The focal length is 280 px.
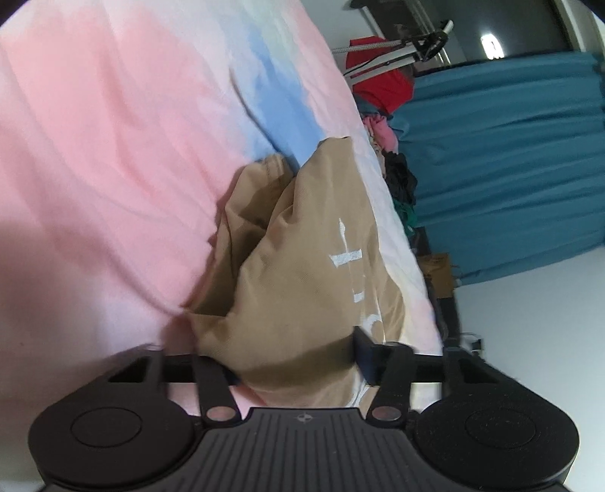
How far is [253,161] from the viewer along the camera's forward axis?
20.3cm

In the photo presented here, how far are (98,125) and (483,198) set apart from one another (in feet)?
6.699

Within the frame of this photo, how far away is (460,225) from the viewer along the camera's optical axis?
1.782 metres

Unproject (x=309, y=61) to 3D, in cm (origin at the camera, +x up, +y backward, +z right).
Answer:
(34.1, -38.5, 0.7)

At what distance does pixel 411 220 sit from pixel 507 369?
1159mm

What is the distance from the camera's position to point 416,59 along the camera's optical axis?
3.123ft

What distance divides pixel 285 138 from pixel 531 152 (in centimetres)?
190.4

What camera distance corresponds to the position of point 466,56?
1204 millimetres

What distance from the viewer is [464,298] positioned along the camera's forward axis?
198.7 cm

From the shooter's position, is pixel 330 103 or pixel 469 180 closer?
pixel 330 103

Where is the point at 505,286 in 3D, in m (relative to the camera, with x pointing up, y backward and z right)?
(-0.172, -1.825, 1.587)

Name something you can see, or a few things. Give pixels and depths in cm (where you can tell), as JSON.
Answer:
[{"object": "pastel bedspread", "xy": [114, 151], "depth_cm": 10.2}, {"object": "tan shirt", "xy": [303, 273]}]

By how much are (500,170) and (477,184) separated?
20.5 cm

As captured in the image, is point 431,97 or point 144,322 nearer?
point 144,322

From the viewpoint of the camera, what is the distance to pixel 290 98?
29.2cm

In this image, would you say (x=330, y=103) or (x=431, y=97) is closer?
(x=330, y=103)

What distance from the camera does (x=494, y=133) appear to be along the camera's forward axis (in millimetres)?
1308

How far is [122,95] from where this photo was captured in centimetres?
10.3
